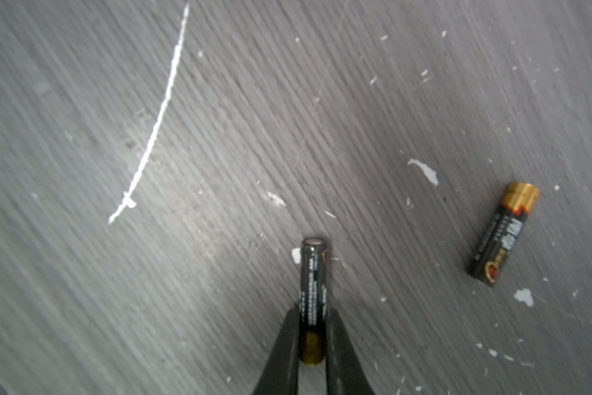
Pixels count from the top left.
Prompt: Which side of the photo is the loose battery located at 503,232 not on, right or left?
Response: left

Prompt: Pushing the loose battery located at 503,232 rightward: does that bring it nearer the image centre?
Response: no

